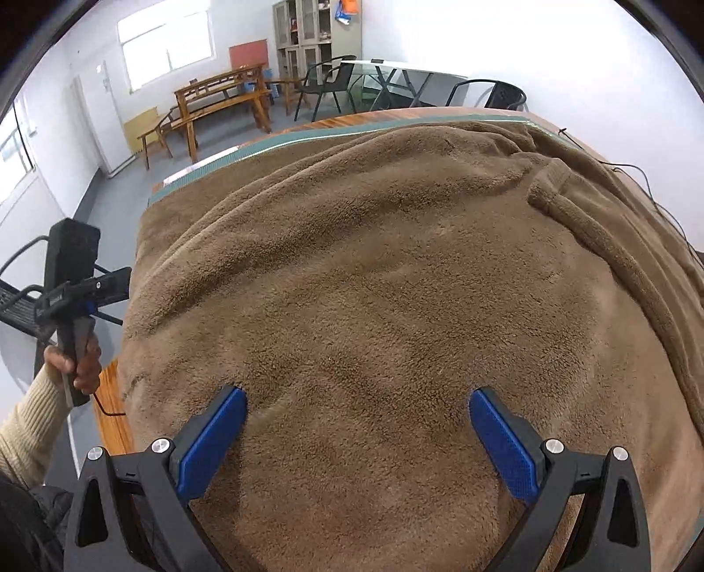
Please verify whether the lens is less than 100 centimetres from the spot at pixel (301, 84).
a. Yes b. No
b
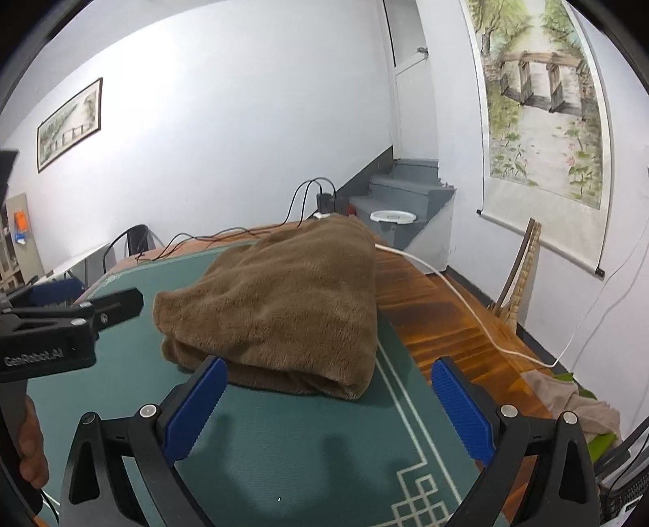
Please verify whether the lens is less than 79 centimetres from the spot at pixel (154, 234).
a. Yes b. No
b
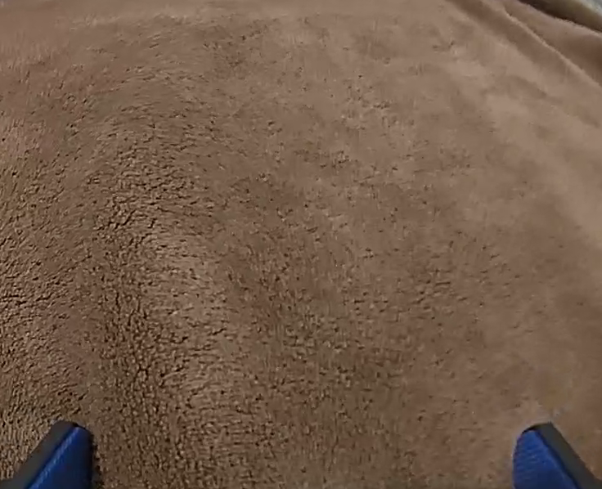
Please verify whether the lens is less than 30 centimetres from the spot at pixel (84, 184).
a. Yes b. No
a
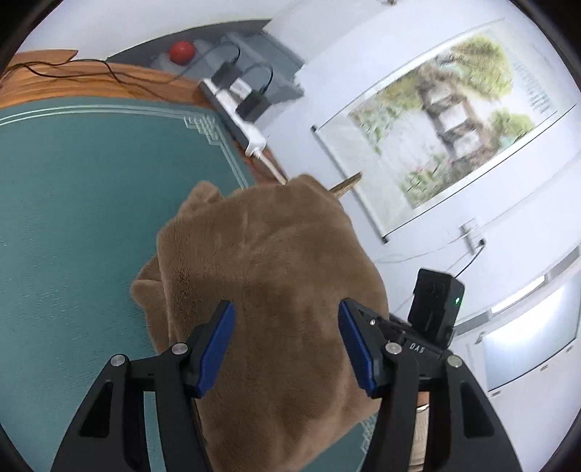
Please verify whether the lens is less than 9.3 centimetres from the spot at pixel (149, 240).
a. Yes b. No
b
